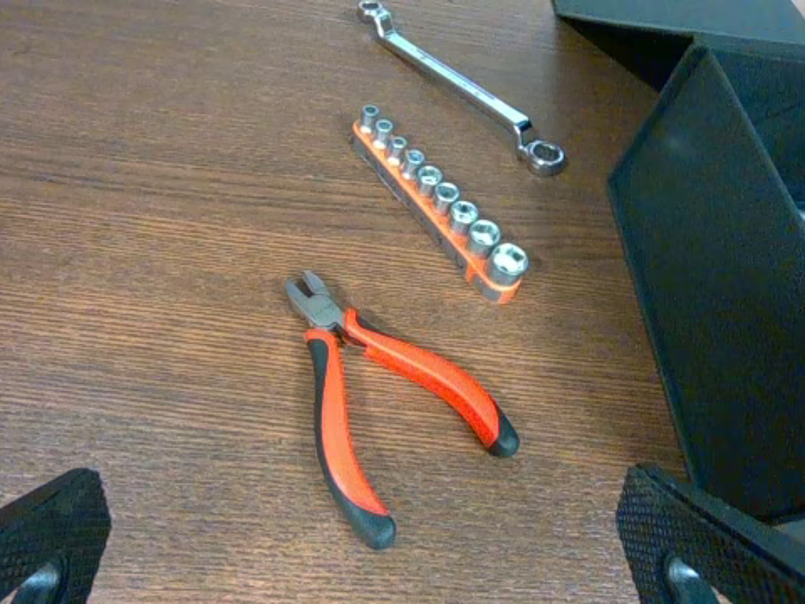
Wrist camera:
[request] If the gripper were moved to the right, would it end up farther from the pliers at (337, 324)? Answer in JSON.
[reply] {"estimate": true}
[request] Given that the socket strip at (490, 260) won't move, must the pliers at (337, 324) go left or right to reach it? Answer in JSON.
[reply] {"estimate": "right"}
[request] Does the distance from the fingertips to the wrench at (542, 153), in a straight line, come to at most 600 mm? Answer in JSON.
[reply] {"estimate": true}
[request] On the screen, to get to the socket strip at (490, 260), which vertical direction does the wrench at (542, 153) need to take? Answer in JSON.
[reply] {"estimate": "down"}
